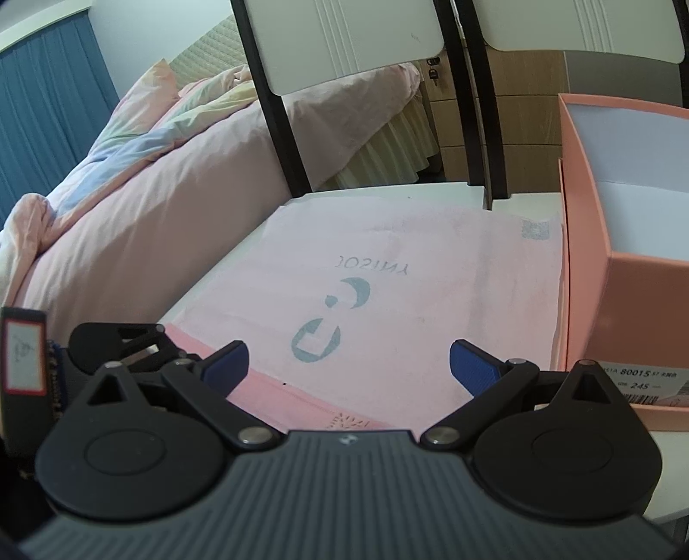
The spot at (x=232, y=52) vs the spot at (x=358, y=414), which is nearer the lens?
the spot at (x=358, y=414)
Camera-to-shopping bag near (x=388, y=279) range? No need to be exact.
319 mm
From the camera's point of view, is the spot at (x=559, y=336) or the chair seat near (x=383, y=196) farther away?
the chair seat near (x=383, y=196)
